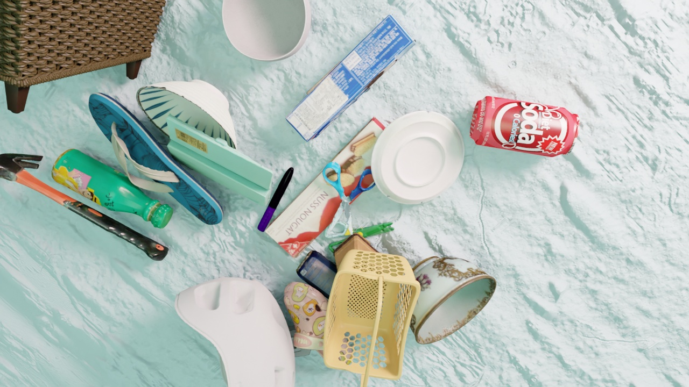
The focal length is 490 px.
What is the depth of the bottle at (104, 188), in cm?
87.9
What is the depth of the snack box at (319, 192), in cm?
82.8
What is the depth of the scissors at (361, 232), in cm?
86.0
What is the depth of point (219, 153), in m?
0.79
